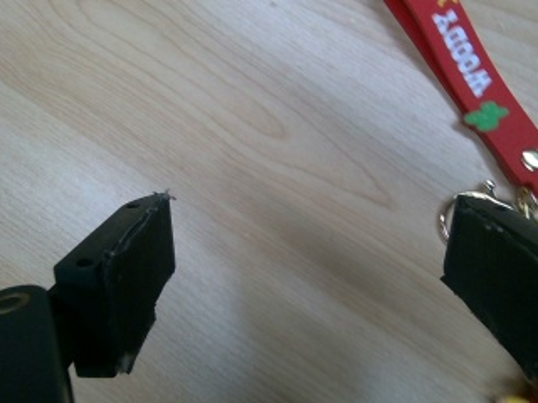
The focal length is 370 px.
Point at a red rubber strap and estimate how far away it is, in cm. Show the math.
Position in the image: (434, 20)
Endpoints: (456, 103), (498, 75)
Apparent size = √((498 - 456)² + (103 - 75)²) = 50 px
Real size ≈ 1.7 cm
Distance from the camera = focal length · real size / apparent size = 370 · 1.7 / 50 = 12.6 cm
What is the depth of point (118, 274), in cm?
6.9
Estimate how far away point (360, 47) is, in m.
0.142
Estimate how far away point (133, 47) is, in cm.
14.9
